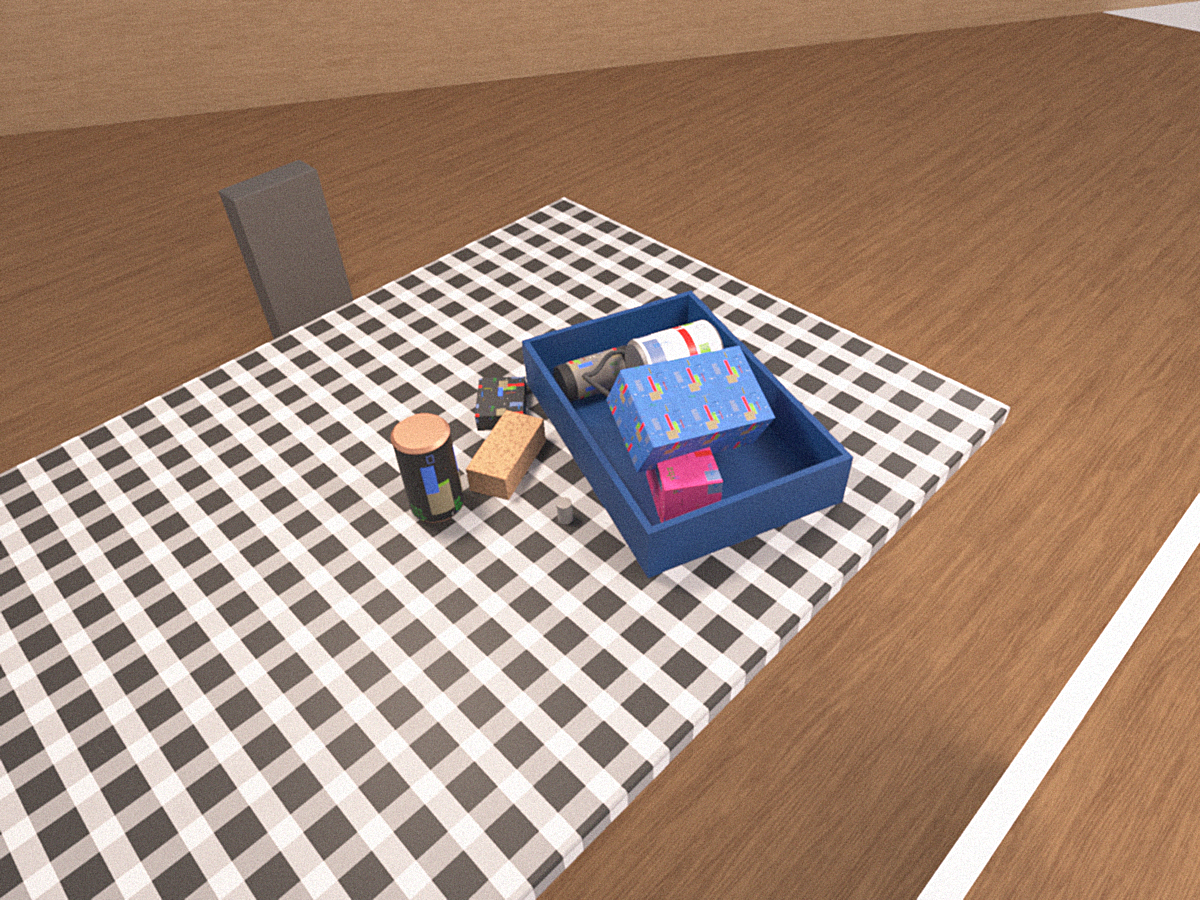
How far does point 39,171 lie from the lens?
340.9 cm

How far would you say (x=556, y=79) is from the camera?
3.915 metres

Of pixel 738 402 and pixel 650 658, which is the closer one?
pixel 650 658

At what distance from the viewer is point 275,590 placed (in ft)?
3.106

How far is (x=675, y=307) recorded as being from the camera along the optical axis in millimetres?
1209

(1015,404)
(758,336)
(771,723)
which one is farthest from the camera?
(1015,404)

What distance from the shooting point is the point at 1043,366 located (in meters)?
2.302

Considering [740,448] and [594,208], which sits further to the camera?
[594,208]

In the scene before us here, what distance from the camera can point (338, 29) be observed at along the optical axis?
3.660m

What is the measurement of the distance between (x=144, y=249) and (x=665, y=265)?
90.88 inches

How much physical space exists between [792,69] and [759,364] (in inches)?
131.02

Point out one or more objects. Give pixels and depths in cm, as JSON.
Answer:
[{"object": "can", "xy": [428, 467], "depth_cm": 94.4}, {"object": "box", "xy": [506, 455], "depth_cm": 103.4}]

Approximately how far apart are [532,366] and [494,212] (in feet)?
6.755

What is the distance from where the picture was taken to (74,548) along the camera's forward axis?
3.288 feet

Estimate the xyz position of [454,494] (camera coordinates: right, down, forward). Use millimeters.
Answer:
(-171, 52, 995)

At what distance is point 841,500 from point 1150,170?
2895 mm

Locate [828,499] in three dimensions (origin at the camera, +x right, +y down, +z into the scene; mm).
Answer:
(268, 58, 994)

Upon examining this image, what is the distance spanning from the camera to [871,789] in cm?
148.7
